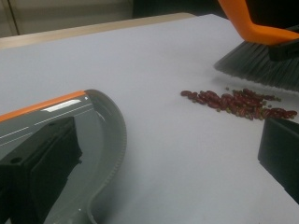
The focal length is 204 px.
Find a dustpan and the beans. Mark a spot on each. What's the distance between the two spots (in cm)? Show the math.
Dustpan: pixel (91, 116), depth ~ 22.3 cm
Beans: pixel (240, 99), depth ~ 28.3 cm
Offset in the image plane ~ 19.4 cm
Depth offset = 28.3 - 22.3 = 6.0 cm
Distance = sqrt(offset in the image plane**2 + depth offset**2) = sqrt(19.4**2 + 6.0**2) = 20.3 cm
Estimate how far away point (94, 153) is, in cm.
18.8
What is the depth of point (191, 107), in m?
0.259
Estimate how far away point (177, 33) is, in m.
0.467
